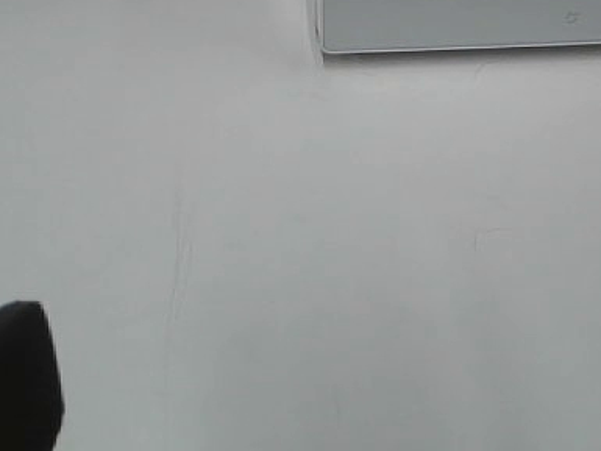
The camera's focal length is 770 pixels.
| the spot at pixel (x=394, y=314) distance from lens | 416mm |
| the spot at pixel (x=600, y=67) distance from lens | 526mm |
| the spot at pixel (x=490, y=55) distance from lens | 538mm |
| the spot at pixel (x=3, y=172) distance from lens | 487mm |
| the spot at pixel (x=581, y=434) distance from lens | 373mm |
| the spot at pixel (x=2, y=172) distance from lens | 487mm |
